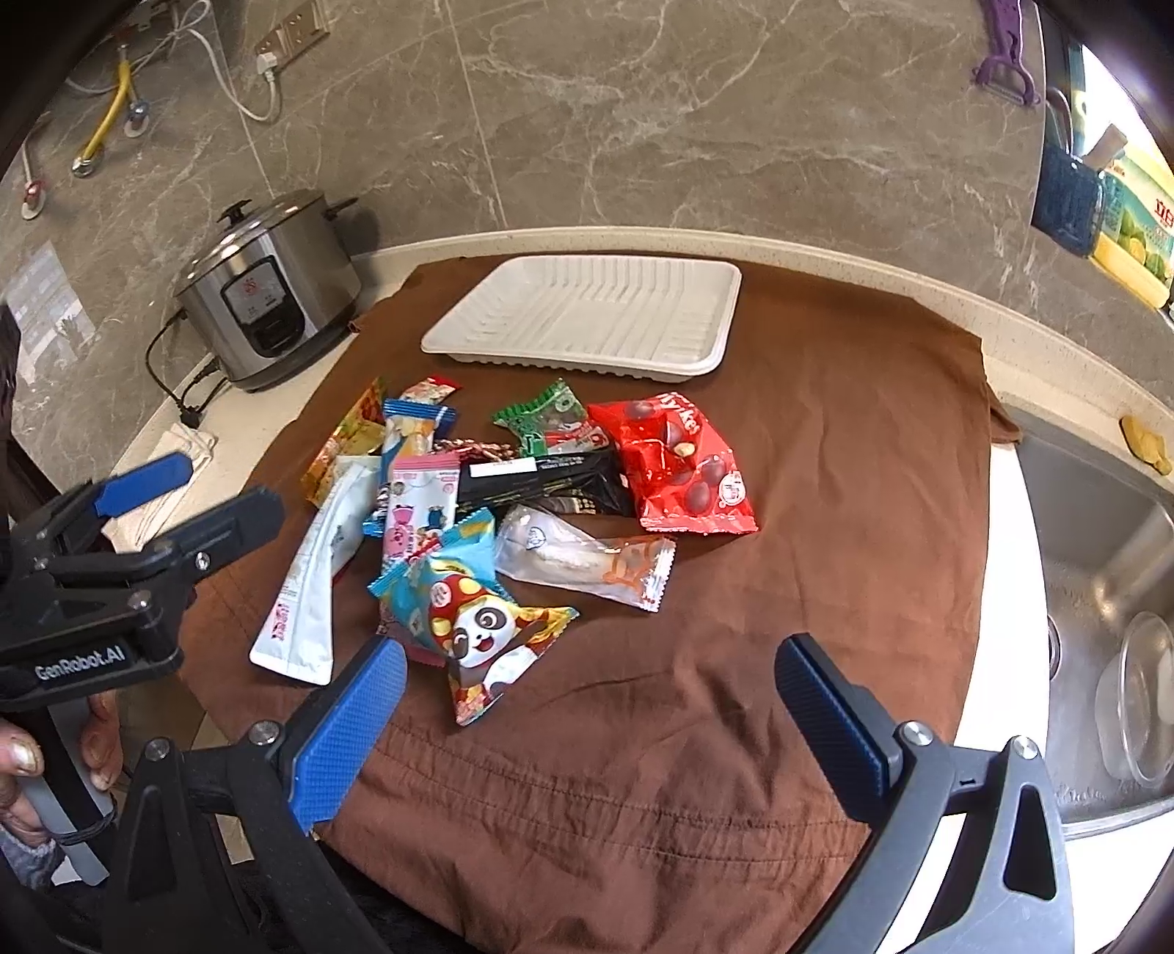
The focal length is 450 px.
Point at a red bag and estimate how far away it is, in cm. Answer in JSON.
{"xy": [682, 472], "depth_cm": 24.6}
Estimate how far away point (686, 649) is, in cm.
21.7
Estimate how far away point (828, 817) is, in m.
0.15
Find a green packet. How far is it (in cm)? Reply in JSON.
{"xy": [552, 422], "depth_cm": 33.1}
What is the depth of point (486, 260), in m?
0.50
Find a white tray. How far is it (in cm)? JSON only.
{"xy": [642, 316], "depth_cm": 40.7}
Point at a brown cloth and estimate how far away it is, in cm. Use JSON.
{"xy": [642, 796], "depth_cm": 17.6}
